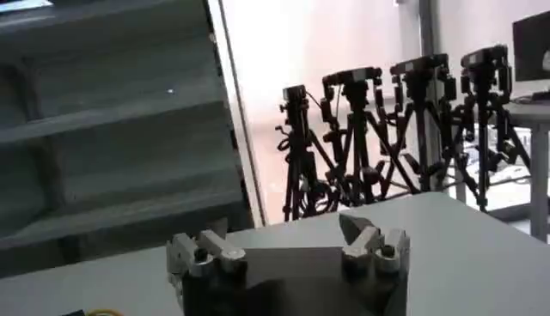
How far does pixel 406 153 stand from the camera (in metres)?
1.396

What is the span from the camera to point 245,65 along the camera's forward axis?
5.016 ft

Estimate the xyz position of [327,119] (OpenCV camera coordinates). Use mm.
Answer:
(204, -168, 1128)

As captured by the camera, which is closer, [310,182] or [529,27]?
[310,182]

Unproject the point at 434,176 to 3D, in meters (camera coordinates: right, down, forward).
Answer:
(0.700, 0.066, 1.240)

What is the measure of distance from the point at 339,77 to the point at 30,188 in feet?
4.497

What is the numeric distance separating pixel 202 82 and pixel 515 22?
72.41 inches

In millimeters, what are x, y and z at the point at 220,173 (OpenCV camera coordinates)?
(-261, 52, 1292)

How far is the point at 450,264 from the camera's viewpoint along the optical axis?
35.2cm

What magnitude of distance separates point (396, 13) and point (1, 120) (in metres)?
1.977

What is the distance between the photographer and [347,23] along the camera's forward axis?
1568mm

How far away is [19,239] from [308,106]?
3.695 ft

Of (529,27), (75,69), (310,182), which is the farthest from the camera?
(529,27)

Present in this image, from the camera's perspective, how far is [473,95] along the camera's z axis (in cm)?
128.3

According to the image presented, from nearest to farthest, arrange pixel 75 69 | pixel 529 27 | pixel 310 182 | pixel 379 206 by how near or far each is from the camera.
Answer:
pixel 379 206 → pixel 310 182 → pixel 75 69 → pixel 529 27

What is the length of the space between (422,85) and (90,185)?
5.186 ft

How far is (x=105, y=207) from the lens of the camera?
111.7cm

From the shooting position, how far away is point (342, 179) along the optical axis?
1178 mm

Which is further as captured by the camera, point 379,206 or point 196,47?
point 196,47

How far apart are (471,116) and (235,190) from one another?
1058mm

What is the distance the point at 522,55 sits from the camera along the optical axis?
164.0 centimetres

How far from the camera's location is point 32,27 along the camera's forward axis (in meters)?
0.916

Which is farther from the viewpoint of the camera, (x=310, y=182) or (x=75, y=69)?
(x=75, y=69)
